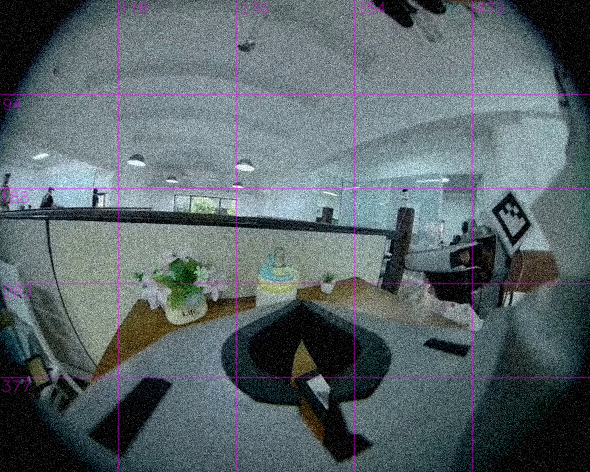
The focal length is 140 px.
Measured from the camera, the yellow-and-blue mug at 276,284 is 0.3 m away.
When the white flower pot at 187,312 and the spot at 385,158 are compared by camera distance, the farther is the spot at 385,158.
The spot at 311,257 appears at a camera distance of 0.6 m.
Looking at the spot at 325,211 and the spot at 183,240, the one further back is the spot at 325,211.
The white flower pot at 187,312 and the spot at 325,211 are 2.3 m apart.
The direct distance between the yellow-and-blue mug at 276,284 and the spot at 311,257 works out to 0.3 m.
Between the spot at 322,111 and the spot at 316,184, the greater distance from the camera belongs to the spot at 316,184.
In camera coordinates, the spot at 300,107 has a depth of 2.5 m.
